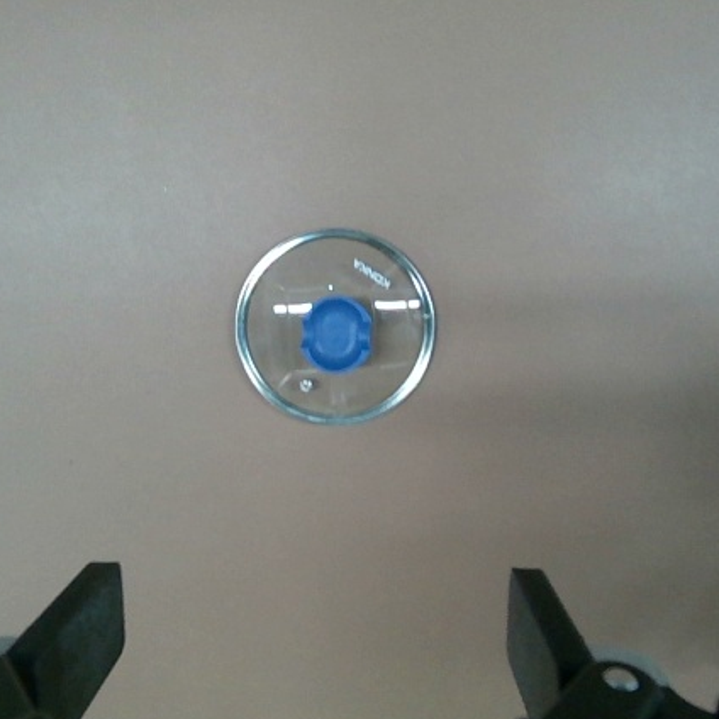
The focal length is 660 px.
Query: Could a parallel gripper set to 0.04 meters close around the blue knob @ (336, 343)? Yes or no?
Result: no
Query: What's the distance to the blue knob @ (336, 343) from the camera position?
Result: approx. 20.4 inches
